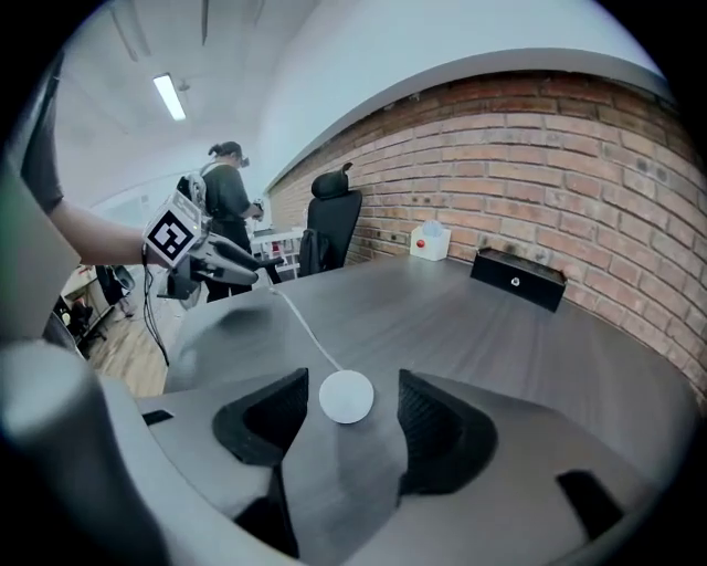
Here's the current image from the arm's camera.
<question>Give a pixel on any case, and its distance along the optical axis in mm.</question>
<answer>column 348, row 397, 144 millimeters</answer>
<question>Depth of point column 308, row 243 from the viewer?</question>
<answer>843 millimeters</answer>
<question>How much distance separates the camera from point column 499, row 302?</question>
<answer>303 millimeters</answer>
